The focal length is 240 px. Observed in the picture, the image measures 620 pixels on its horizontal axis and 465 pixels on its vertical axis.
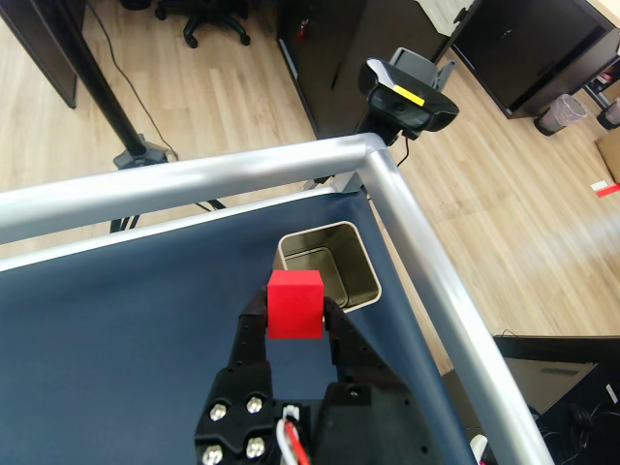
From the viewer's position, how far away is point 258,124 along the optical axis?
103.9 centimetres

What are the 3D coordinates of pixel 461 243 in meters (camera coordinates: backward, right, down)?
(-1.121, 0.750, 0.052)

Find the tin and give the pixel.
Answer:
[329,263]

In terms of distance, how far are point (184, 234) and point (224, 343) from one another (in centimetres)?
13.2

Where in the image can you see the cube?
[295,303]

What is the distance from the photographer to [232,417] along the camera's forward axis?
0.07 meters

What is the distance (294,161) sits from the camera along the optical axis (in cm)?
21.7

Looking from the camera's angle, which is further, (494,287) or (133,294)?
(494,287)

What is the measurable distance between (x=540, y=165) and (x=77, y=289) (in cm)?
214.2

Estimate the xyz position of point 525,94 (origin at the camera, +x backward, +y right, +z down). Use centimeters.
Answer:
(-143.8, 137.6, -85.4)

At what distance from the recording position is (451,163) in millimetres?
1292

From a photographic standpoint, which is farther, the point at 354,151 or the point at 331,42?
the point at 331,42

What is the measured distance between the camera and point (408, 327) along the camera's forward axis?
29.4cm

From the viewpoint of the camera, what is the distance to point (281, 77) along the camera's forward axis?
3.841ft

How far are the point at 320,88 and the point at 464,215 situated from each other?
91.7 centimetres

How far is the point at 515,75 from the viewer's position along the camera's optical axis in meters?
1.45

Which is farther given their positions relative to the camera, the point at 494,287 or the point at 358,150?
the point at 494,287

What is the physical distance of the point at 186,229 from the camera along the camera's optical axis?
11.32 inches

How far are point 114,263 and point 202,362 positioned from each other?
0.14m
